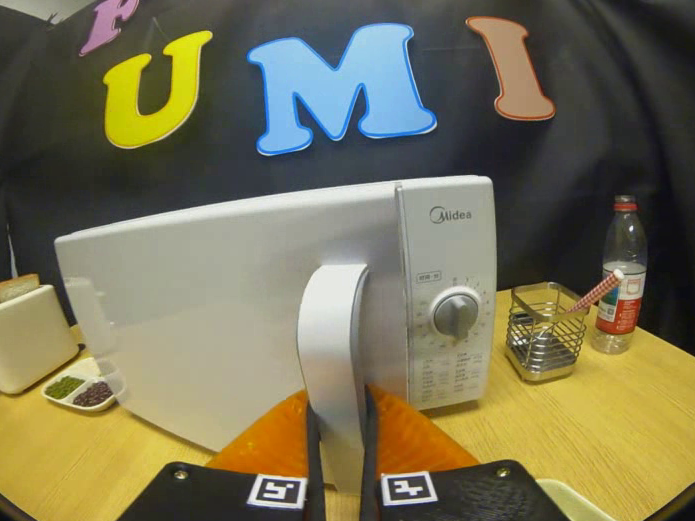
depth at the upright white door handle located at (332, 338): 103mm
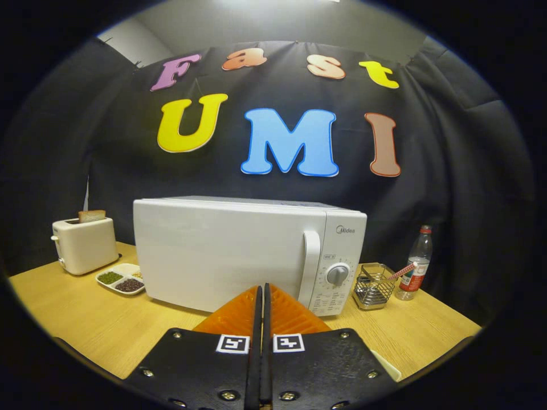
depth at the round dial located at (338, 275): 264mm
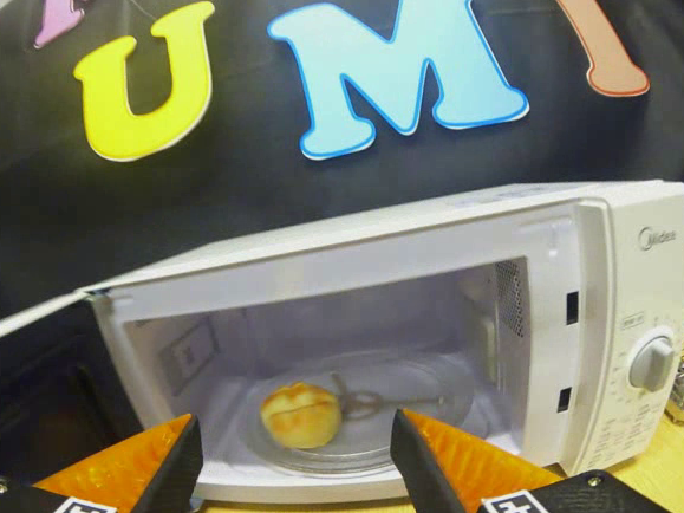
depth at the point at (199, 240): 568mm
